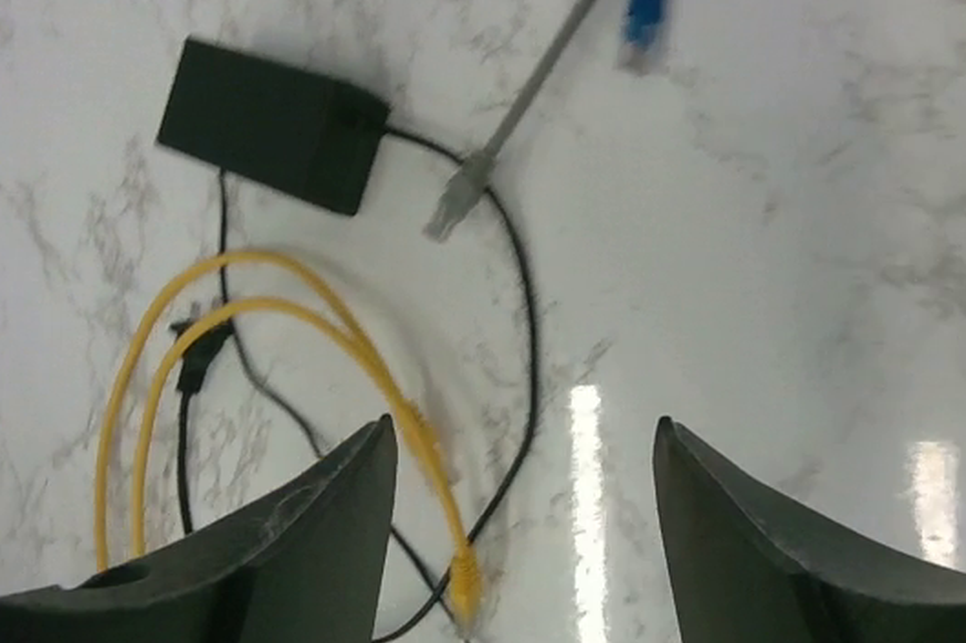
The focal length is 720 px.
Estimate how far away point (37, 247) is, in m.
0.455
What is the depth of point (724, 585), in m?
0.094
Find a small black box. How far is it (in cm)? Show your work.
Pixel: (298, 130)
Endpoints: (253, 180), (291, 68)
Apparent size = sqrt((291 - 253)^2 + (180 - 68)^2) = 118 px
Actual size: about 5.3 cm
Distance from the camera = focal length * actual size / apparent size = 720 * 5.3 / 118 = 32.3 cm
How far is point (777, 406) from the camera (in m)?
0.267
